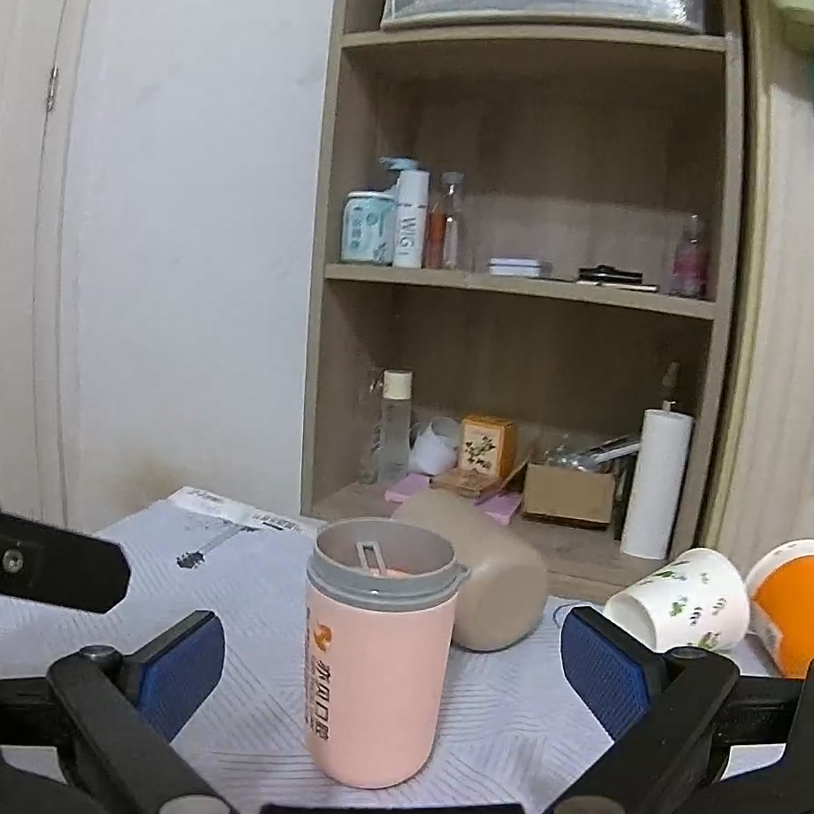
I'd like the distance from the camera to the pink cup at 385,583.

It's about 9.6in away.

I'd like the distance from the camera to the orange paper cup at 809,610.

It's about 14.1in away.

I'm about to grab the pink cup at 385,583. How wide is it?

Something like 2.3in.

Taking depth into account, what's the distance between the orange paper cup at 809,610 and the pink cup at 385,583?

They're about 11.7in apart.

